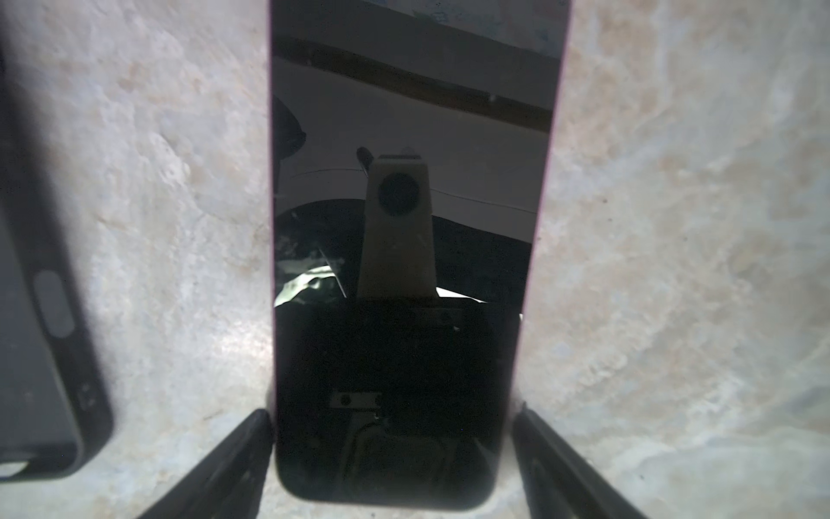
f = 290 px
* **tool-frame planar TCP move to the phone located at (413, 107):** right by 0 inches, then up by 3 inches
* **forward TCP travel left to the phone located at (413, 107):** 1 inch
